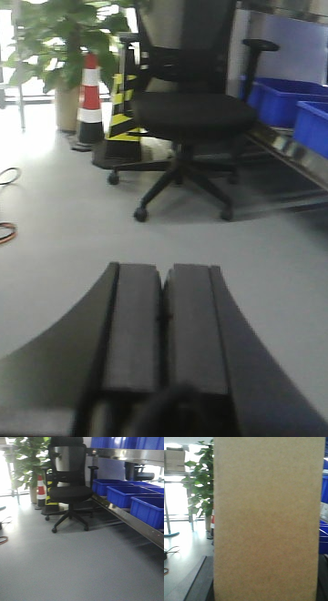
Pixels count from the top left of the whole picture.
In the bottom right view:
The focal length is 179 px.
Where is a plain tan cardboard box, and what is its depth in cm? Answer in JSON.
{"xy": [268, 528], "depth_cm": 8.3}
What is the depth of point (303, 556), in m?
0.083
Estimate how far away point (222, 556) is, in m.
0.082
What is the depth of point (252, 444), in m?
0.080
